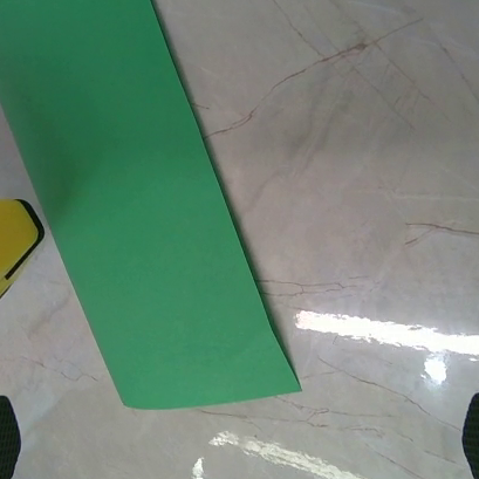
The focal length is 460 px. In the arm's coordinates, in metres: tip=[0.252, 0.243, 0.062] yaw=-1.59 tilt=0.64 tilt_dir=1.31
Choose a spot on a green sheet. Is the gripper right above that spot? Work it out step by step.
Green sheet: at (68, 33)
Spot straight below the gripper: (345, 319)
Error right in the image ≈ -0.112 m
Error up in the image ≈ 0.086 m
Image right, in the arm's axes = (cos(yaw), sin(yaw)) = (cos(-1.59), sin(-1.59)) = (-0.019, -1.000)
Image up, in the arm's axes = (-sin(yaw), cos(yaw)) = (1.000, -0.019)
Move = error right × image right + error up × image up = -0.112 × (-0.019, -1.000) + 0.086 × (1.000, -0.019) = (0.088, 0.110) m
New position = tip + move = (0.252, 0.243) + (0.088, 0.110) = (0.340, 0.353) m
Distance to move = √(0.088² + 0.110²) = 0.141 m
Lined up (within 0.02 m)? 0.141 ≥ 0.02, so no
